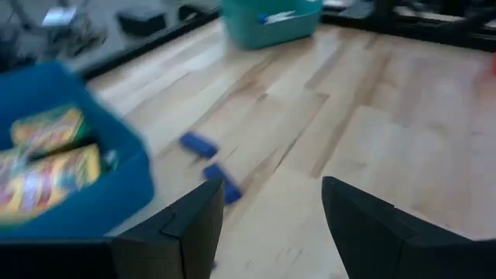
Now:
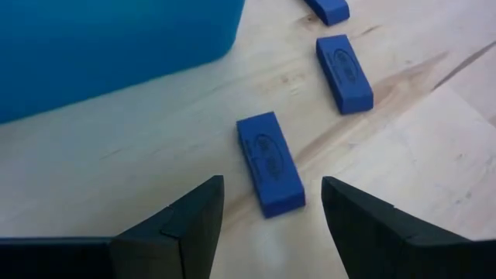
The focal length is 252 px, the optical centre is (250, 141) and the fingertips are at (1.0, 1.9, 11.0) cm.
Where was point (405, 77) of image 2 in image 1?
[258, 171]
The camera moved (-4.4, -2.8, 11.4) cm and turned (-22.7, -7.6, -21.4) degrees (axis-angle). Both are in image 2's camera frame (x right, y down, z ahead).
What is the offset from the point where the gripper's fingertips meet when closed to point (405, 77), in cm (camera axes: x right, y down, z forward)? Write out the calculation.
Same point in image 1: (258, 171)
Lens distortion: small
With the camera's turn undone = (258, 171) rotated by (22.7, 7.6, 21.4) degrees = (299, 79)
Shift in x = 299 − 405 = -106 px
Pixels from centre = 299 − 250 = 49 px
Depth = (focal length × move right − pixels from centre × move ahead) ÷ shift = (252 × (-4.4) − 49 × 11.4) ÷ (-106) = (-1108.8 − 558.6) ÷ (-106) = -1667.4 ÷ (-106) = 15.7 cm
Right of the camera ≈ 9.8 cm
Down from the camera ≈ -4.1 cm
Offset = (right, down, depth) − fingertips = (9.8, -4.1, 15.7) − (1.0, 1.9, 11.0) = (8.8, -6.0, 4.7) cm
Between the fingers? no
